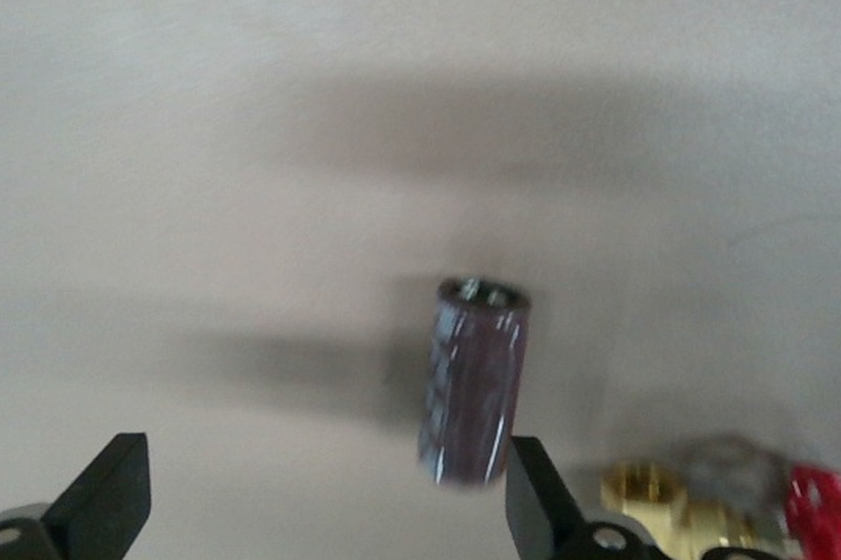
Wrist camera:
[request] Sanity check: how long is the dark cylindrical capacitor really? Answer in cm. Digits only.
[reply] 6.6
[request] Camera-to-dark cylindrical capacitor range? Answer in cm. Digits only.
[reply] 18.5
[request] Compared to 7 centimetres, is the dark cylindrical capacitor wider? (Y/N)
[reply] N
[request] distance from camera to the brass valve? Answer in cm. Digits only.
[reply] 20.3
